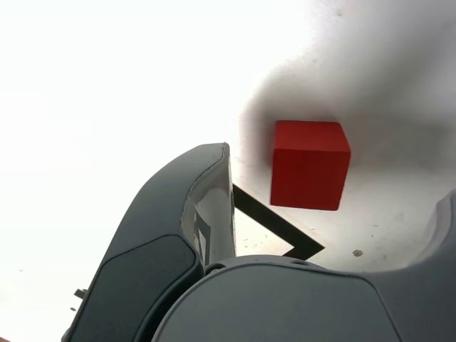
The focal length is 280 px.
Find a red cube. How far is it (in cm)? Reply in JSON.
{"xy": [311, 159], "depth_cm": 14.6}
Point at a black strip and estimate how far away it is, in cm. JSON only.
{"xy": [308, 247], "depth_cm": 23.7}
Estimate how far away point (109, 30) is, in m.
0.168
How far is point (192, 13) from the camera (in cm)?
15.4
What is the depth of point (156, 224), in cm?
8.0
